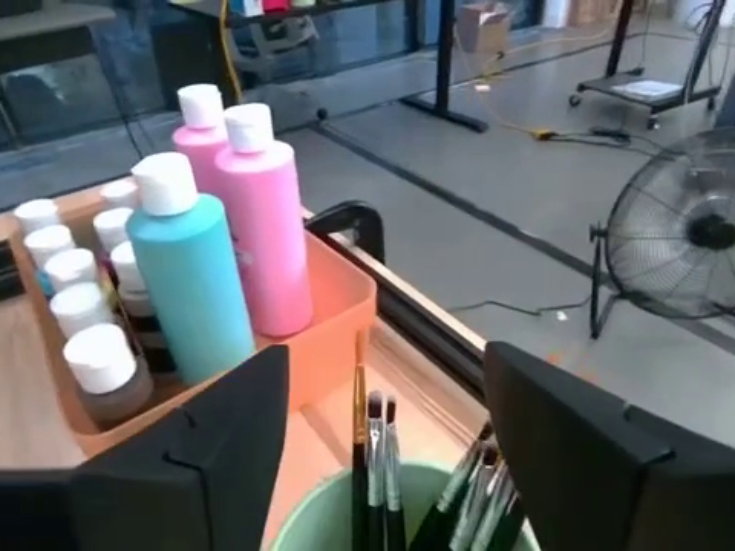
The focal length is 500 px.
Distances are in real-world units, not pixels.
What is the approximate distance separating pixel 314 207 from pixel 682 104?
213.0 cm

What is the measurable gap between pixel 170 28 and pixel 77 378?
10.966 feet

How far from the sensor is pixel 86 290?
10.15 inches

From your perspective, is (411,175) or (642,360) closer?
(642,360)

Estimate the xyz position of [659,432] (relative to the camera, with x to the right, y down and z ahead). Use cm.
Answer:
(3.9, 2.1, 6.7)

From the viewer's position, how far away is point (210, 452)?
6.0 cm

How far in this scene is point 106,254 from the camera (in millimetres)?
324

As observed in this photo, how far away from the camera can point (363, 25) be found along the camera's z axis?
3.611m

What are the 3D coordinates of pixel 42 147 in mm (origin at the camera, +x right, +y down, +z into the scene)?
(-2017, -793, 2955)

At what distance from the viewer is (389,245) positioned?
199.9 centimetres

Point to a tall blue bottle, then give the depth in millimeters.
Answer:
[192,283], 250 millimeters

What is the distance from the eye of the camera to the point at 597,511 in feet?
0.223

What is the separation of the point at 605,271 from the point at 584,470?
1.757m

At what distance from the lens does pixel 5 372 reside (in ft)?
1.135

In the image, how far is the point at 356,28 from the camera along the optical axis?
359.0cm

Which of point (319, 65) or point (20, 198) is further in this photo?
point (319, 65)

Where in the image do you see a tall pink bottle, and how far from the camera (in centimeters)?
(267, 238), 31.7 centimeters

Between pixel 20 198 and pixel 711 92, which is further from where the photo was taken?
pixel 711 92

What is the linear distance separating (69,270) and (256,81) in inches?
128.03
